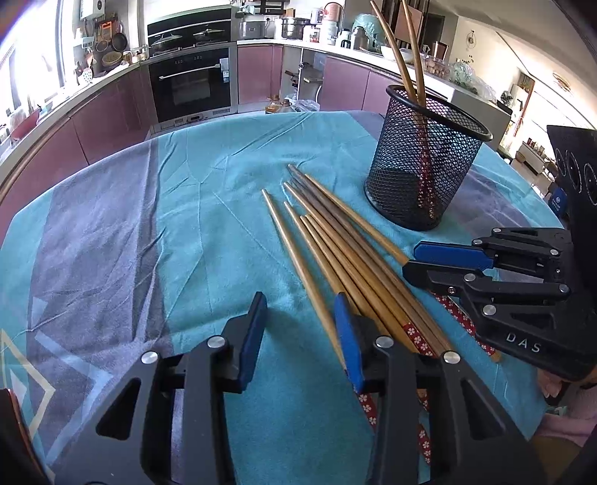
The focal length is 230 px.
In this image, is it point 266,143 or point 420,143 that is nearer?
point 420,143

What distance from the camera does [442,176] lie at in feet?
0.450

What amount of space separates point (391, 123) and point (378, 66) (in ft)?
2.823

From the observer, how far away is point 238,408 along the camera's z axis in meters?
0.088

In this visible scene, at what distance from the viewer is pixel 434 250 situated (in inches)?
5.58

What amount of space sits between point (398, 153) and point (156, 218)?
0.191 metres

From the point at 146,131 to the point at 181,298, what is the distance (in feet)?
7.463

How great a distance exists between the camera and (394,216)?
176 millimetres

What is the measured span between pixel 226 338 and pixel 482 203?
11.73 inches

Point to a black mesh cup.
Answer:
(425, 164)

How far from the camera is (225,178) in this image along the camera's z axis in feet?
0.633

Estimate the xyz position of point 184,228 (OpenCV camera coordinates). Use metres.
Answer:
(-0.086, -0.009, 0.154)

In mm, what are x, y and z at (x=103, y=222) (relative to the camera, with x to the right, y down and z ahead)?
(-176, -16, 148)

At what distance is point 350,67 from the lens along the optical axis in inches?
33.38

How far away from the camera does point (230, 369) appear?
66 mm

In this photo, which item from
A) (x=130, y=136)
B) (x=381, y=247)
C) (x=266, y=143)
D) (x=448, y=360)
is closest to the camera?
(x=448, y=360)

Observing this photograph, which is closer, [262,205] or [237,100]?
[262,205]

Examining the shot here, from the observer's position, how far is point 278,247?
0.153 m
